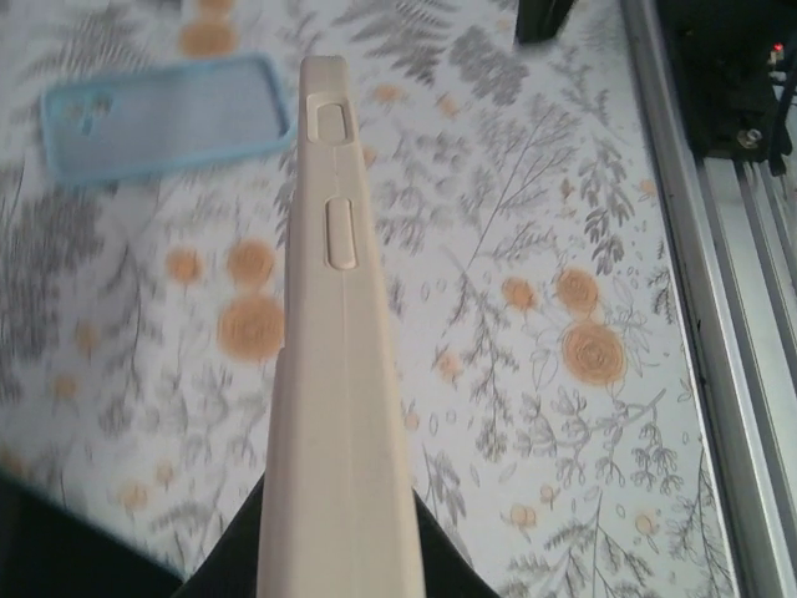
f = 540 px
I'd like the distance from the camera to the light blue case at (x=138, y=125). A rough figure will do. 0.35 m
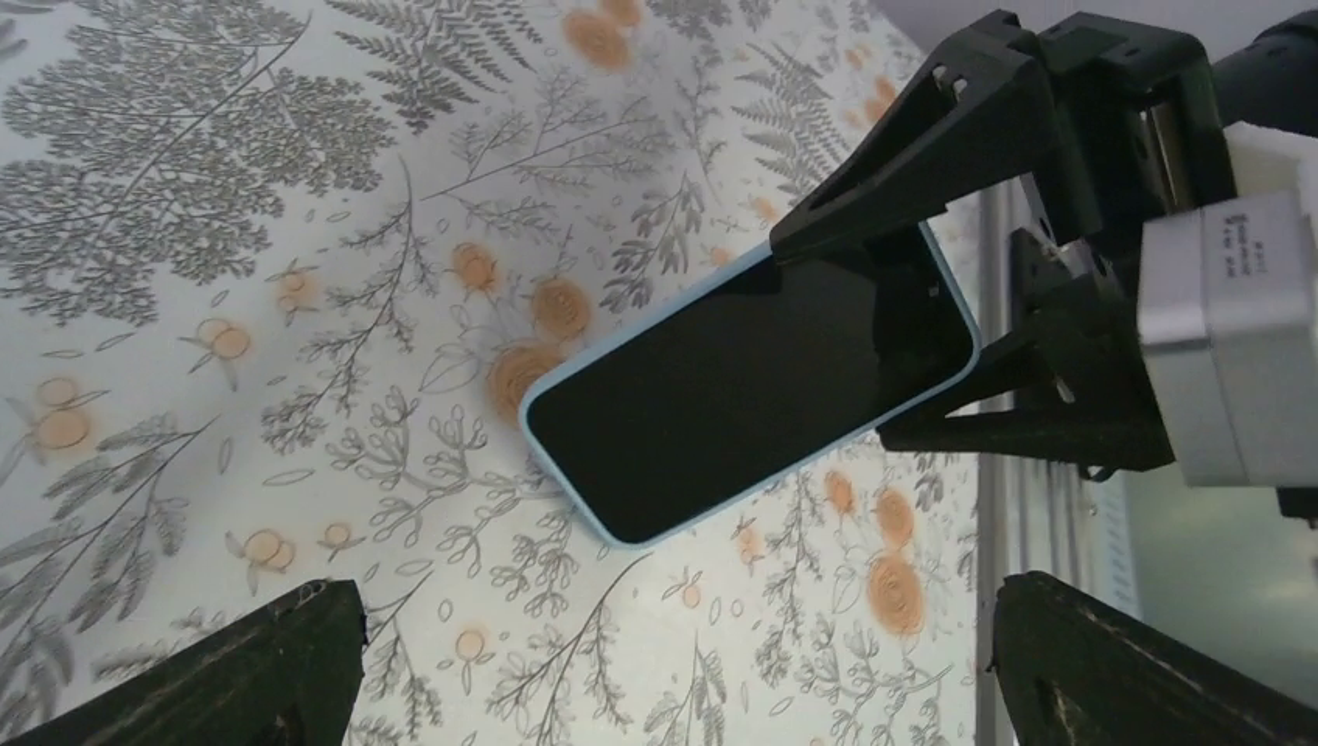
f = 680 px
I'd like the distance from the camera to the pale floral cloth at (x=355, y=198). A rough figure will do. 0.26 m
